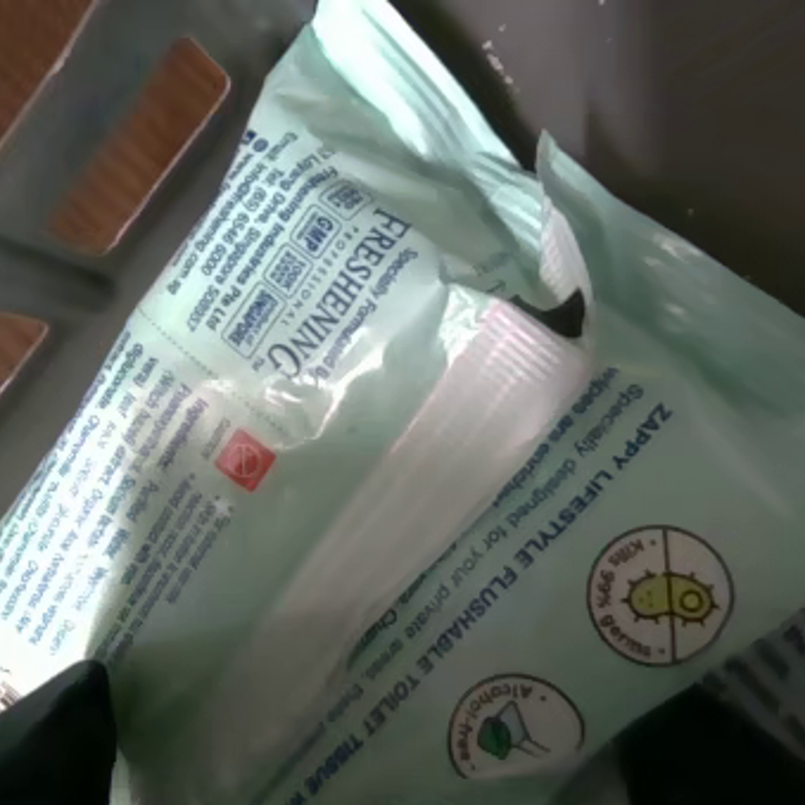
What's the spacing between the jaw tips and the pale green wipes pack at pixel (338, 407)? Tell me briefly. The pale green wipes pack at pixel (338, 407) lies roughly 39 millimetres from the fingertips.
